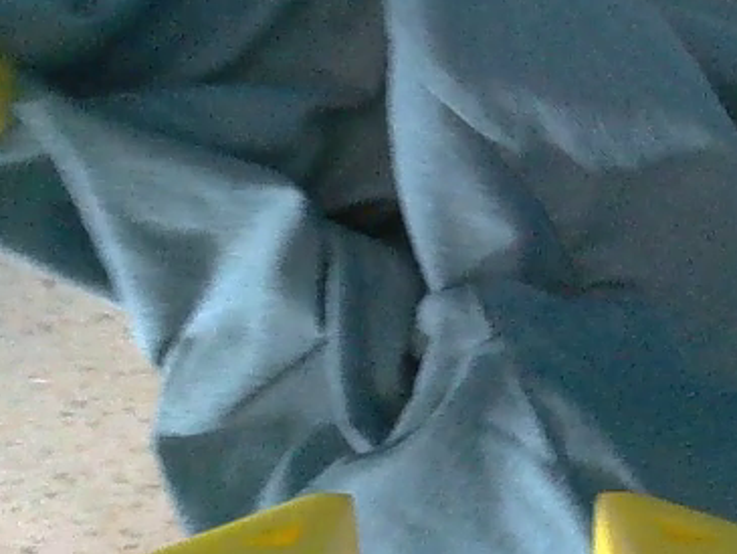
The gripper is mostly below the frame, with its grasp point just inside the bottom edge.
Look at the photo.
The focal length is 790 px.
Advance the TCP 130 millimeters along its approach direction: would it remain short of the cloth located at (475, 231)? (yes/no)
no
